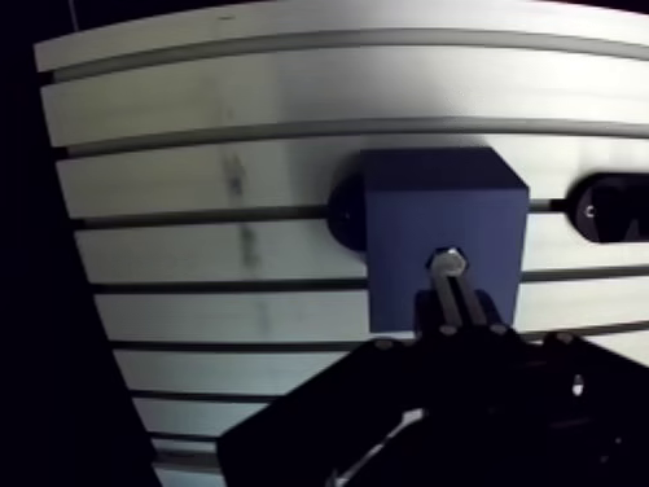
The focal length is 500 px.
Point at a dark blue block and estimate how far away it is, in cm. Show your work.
Pixel: (446, 193)
Endpoints: (368, 242), (523, 232)
Apparent size = sqrt((523 - 368)^2 + (242 - 232)^2) = 155 px
Real size ≈ 7.2 cm
Depth = focal length * real size / apparent size = 500 * 7.2 / 155 = 23.2 cm
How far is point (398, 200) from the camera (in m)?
0.216
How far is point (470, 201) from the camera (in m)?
0.216
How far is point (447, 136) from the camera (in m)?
0.274
